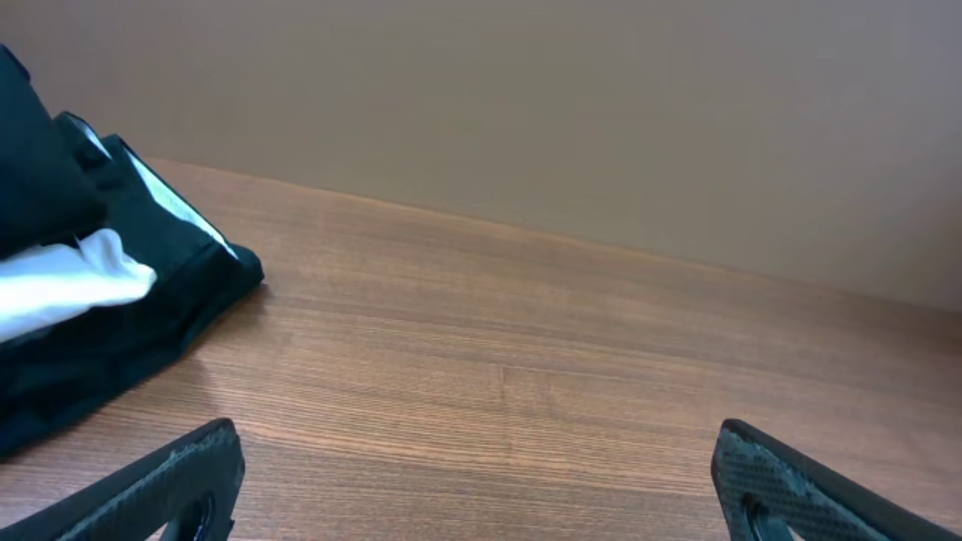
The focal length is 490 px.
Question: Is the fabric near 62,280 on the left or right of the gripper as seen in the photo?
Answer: left

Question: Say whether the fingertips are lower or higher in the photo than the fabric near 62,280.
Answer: lower

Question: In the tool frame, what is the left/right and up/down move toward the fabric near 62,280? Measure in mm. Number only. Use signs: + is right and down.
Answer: [-211, 38]

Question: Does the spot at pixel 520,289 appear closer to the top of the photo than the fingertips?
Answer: yes

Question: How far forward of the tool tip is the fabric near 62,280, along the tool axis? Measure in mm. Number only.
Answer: 145

